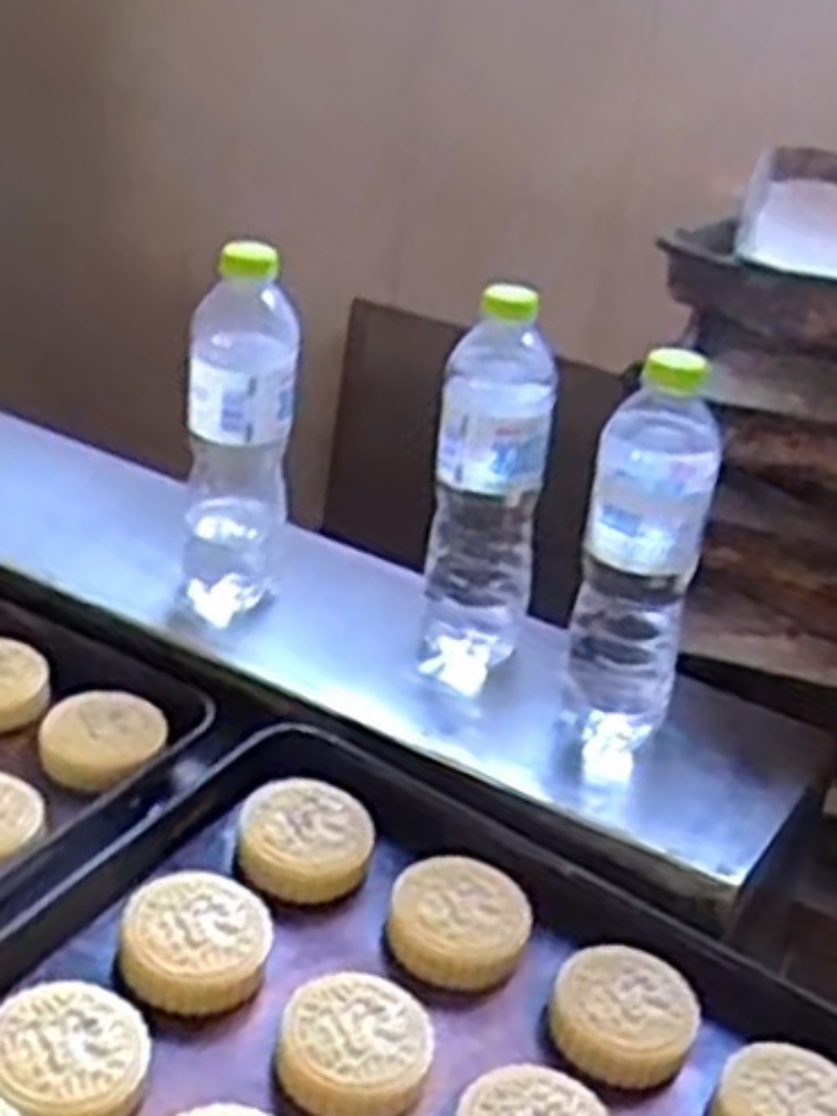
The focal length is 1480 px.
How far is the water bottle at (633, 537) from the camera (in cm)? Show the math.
Endpoints: (682, 348), (592, 777)
True size ≈ 23.9 cm
Size in the image = sqrt((682 - 592)^2 + (777 - 348)^2) = 438 px
Depth = focal length * true size / size in the image = 1480 * 23.9 / 438 = 80.8 cm
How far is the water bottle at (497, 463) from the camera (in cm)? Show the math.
Endpoints: (513, 282), (460, 695)
True size ≈ 24.7 cm
Size in the image = sqrt((513 - 460)^2 + (695 - 282)^2) = 416 px
Depth = focal length * true size / size in the image = 1480 * 24.7 / 416 = 87.9 cm
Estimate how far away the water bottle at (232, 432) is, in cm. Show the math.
Endpoints: (254, 238), (220, 628)
True size ≈ 24.2 cm
Size in the image = sqrt((254 - 220)^2 + (628 - 238)^2) = 391 px
Depth = focal length * true size / size in the image = 1480 * 24.2 / 391 = 91.6 cm
